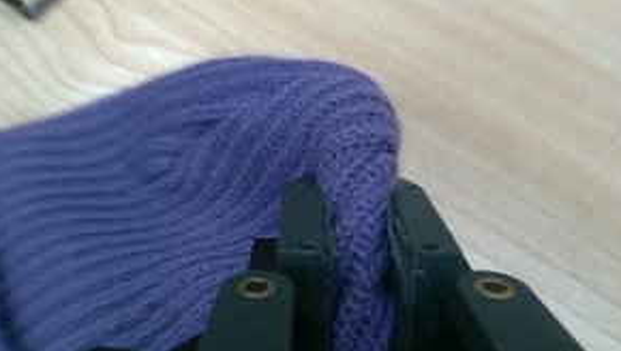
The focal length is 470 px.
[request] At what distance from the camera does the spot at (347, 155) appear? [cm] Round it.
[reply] ~11 cm
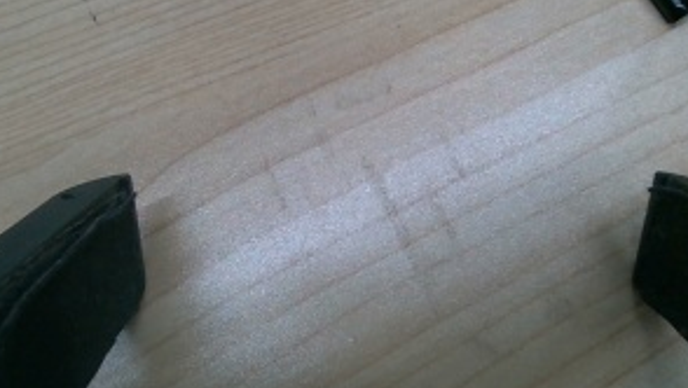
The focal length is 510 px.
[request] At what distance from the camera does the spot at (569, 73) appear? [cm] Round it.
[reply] ~11 cm
